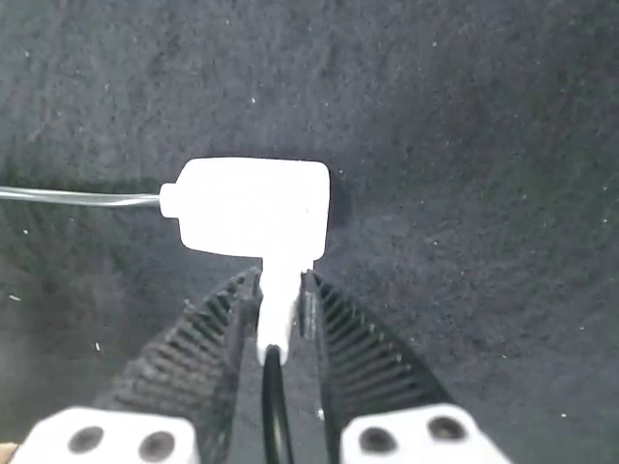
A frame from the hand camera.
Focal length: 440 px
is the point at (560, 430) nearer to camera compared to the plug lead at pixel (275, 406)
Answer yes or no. No.
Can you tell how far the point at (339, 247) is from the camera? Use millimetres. 163 millimetres, roughly.
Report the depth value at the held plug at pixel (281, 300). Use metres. 0.120 metres.
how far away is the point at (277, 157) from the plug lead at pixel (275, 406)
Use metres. They're about 0.081 metres apart.
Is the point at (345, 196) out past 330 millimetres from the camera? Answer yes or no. No.
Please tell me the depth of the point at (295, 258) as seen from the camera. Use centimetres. The camera is 13.1 centimetres from the point at (295, 258).
